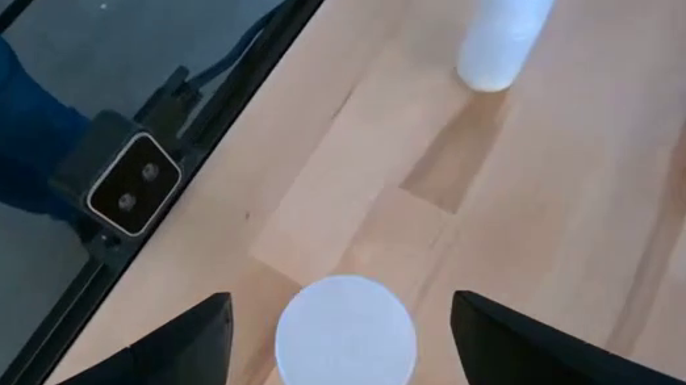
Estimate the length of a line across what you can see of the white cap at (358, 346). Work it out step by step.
Real size ≈ 4.4 cm
Edges: (276, 346), (415, 346)
Size in the image = 415 − 276 = 139 px
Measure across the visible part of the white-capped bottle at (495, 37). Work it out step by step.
Real size ≈ 3.1 cm
Edges: (469, 27), (530, 50)
Size in the image = √((530 − 469)² + (50 − 27)²) = 65 px
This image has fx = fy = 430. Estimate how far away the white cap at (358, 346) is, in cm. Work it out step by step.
Distance from the camera = focal length × real size / size in the image = 430 × 4.4 / 139 = 13.6 cm
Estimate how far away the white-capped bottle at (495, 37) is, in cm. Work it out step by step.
Distance from the camera = focal length × real size / size in the image = 430 × 3.1 / 65 = 20.5 cm
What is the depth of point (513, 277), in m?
0.20
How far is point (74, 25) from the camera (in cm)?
110.2
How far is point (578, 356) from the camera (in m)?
0.07
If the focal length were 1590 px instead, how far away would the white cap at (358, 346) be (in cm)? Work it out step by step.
Distance from the camera = focal length × real size / size in the image = 1590 × 4.4 / 139 = 50.3 cm
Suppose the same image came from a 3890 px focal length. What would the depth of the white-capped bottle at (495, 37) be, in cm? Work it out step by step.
Distance from the camera = focal length × real size / size in the image = 3890 × 3.1 / 65 = 185.5 cm
